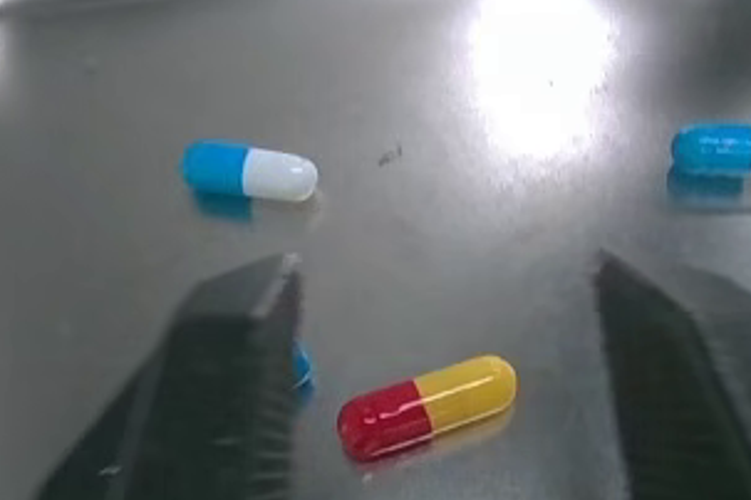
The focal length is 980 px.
1. how long the red-yellow capsule in real life
Use centimetres.
About 2.4 centimetres, I think.
2. What's the distance to the red-yellow capsule from the camera position? Use centimetres.
About 12.3 centimetres from the camera.
